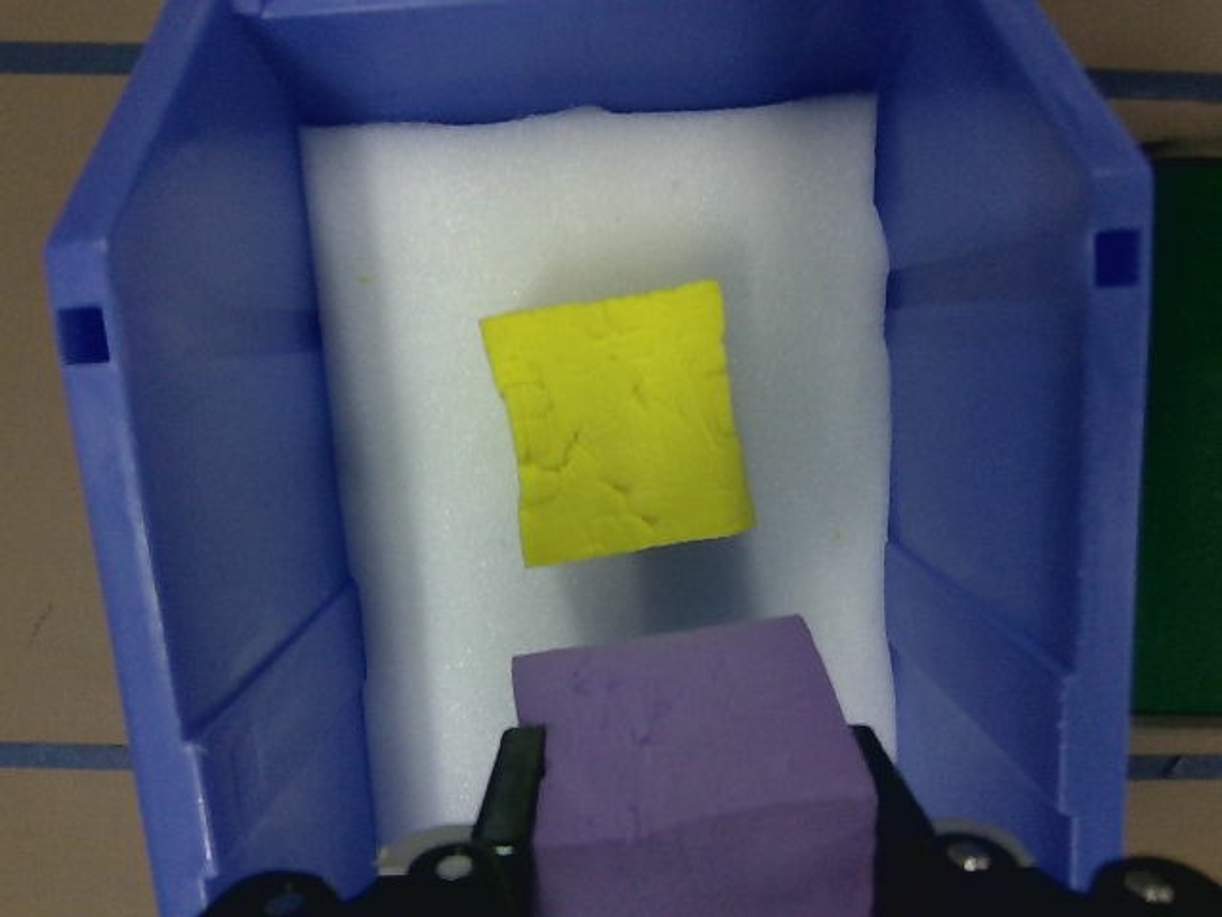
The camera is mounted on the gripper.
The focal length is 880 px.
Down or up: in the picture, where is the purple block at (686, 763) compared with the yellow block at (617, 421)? down
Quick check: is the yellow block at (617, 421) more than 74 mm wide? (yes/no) no
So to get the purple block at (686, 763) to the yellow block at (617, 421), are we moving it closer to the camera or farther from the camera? farther
